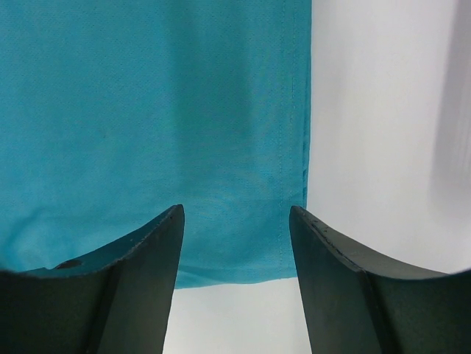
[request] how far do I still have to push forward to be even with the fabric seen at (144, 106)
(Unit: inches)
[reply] 3.5in
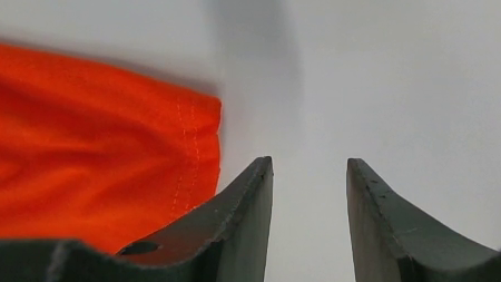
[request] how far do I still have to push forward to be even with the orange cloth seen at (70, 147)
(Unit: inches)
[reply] 1.0in
